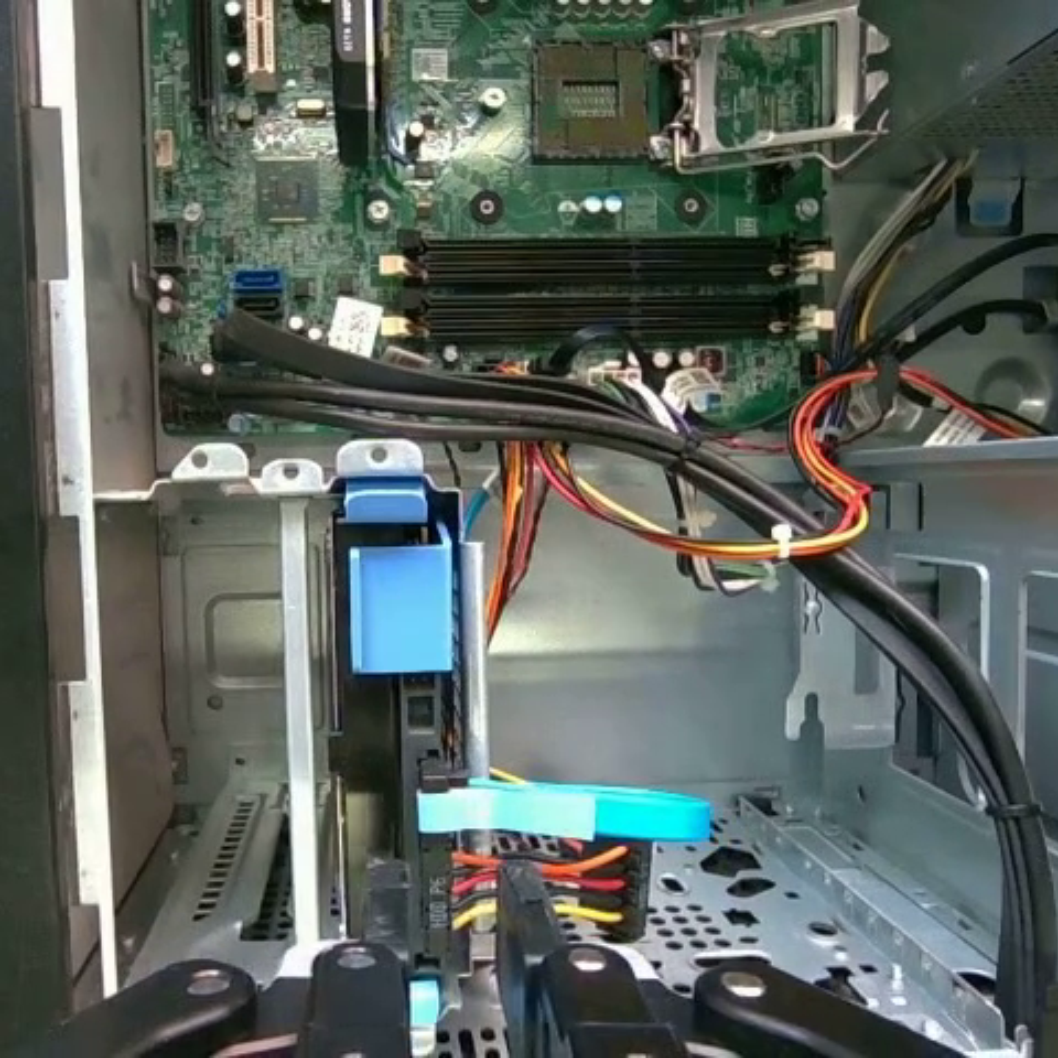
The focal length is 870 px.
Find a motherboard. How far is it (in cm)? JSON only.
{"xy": [441, 186], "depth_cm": 31.3}
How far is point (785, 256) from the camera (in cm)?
31.1
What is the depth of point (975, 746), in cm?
21.5
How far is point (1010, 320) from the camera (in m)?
0.334
